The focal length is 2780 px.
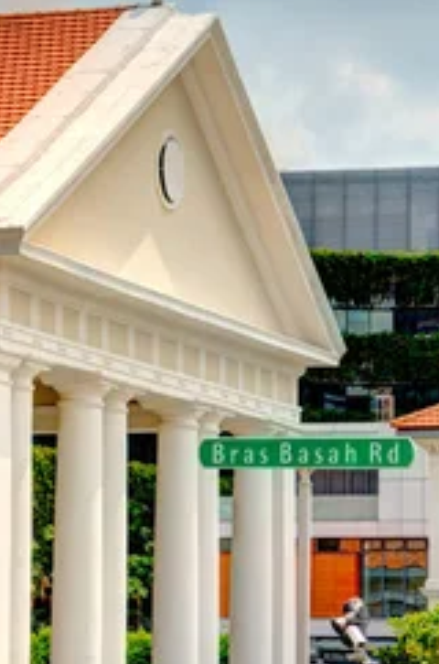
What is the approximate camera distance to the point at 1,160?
110ft

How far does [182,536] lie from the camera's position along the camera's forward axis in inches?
1541

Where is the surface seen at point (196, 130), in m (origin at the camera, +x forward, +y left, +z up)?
(40.06, 0.34, 2.91)

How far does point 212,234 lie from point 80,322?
610 cm

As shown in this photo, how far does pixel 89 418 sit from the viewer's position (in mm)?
36035

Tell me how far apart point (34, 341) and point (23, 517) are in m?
2.11

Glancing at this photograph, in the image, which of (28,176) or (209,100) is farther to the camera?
(209,100)

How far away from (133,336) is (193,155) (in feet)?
12.1

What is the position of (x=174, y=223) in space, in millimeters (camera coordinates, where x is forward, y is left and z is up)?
(38824, 633, 1515)

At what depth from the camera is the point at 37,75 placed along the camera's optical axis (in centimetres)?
3672

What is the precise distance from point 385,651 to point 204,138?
2970 centimetres

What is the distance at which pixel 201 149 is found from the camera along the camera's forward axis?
40.4 m

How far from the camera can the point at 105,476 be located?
123 ft

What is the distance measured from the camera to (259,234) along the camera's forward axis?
42.4 meters

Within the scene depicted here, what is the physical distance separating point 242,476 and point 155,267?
24.2ft

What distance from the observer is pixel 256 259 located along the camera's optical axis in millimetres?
42732

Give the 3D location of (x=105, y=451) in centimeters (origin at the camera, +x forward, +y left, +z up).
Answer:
(3717, 152, -159)

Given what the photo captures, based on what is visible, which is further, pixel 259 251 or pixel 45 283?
pixel 259 251

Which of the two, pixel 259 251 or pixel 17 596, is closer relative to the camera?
pixel 17 596

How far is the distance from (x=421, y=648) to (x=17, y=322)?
71.7ft

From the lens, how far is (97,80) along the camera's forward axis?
36.0 m
